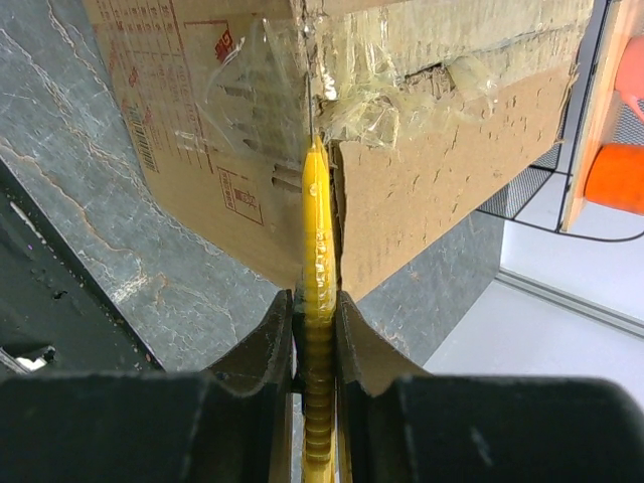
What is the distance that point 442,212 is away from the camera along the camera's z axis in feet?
0.699

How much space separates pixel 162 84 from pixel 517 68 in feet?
0.629

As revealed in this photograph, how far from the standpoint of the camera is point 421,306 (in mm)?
698

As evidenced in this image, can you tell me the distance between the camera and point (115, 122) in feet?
0.841

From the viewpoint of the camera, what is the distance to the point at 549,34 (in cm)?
23.5

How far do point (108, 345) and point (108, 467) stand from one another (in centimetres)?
31.8

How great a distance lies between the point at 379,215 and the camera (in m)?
0.169

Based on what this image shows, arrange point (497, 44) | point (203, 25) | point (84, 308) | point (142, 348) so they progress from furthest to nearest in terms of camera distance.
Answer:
point (142, 348)
point (84, 308)
point (497, 44)
point (203, 25)

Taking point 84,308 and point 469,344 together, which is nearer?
point 84,308

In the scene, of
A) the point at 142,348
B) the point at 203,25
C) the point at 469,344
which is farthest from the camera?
the point at 469,344

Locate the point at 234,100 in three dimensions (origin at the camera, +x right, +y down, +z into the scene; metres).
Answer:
(-0.032, -0.054, 0.149)

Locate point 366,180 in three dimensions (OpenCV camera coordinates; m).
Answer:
(0.018, -0.024, 0.153)

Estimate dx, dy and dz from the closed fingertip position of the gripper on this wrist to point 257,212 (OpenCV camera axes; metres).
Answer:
(-0.026, -0.034, 0.026)

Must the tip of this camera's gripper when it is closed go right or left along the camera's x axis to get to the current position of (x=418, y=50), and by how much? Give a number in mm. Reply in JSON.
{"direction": "right", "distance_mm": 39}

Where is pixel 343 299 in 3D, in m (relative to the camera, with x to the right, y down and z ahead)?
(0.008, 0.019, 0.130)

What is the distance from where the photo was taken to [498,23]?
18.6 centimetres

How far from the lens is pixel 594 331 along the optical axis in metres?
0.831

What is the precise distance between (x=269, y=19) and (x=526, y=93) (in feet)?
0.628

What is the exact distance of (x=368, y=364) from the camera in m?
0.080

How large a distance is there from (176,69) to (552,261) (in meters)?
0.920

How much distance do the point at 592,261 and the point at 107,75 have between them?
2.971 feet

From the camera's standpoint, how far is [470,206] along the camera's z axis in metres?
0.238

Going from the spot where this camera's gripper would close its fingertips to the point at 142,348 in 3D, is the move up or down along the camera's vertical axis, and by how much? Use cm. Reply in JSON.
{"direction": "down", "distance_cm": 6.8}

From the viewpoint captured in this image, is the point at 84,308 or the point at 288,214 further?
the point at 84,308

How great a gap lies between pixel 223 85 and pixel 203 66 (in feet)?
0.046

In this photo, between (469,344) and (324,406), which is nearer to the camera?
(324,406)

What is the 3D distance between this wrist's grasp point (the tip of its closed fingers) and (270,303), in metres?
0.279
